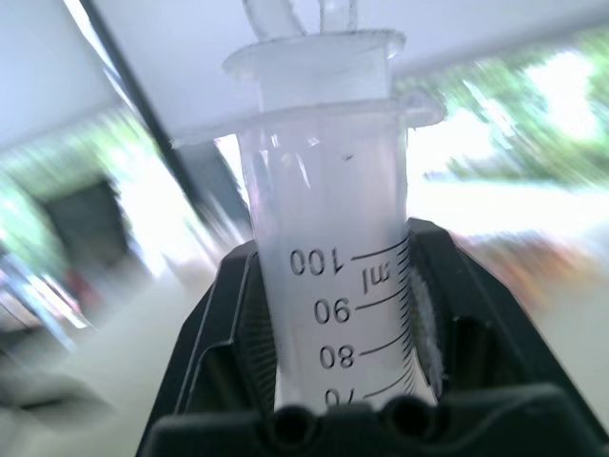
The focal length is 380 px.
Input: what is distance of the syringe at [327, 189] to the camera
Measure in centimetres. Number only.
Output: 7
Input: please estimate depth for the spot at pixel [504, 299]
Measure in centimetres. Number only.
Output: 6
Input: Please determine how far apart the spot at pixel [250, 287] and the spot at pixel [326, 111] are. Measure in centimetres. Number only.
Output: 4
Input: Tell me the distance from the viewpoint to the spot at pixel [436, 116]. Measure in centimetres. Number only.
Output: 8
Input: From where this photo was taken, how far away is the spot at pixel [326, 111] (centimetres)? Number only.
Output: 7
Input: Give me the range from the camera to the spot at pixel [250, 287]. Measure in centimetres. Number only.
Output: 8
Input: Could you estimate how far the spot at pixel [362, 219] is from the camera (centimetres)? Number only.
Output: 7
